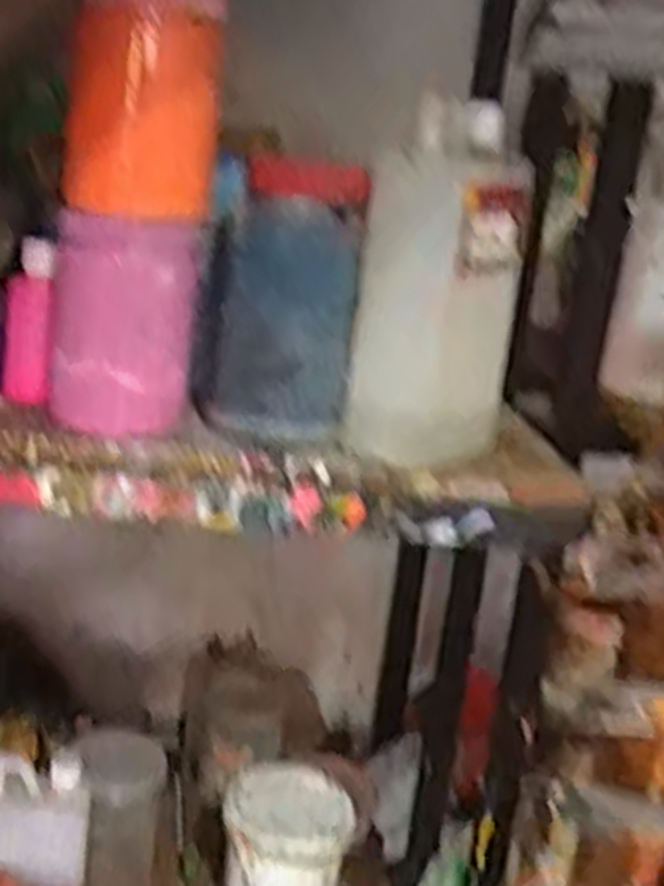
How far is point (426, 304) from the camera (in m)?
0.709
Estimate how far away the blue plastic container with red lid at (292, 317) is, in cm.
76.9
